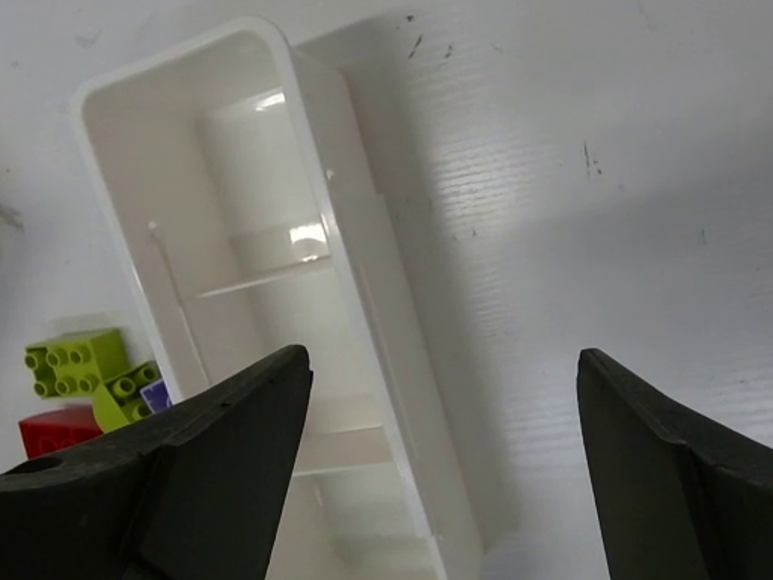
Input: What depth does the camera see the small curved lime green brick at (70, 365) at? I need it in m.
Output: ~0.31 m
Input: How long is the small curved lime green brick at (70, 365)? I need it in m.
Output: ~0.05 m
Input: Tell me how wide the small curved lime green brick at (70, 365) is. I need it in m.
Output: ~0.03 m
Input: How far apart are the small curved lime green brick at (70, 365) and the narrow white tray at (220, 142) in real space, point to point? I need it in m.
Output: ~0.15 m
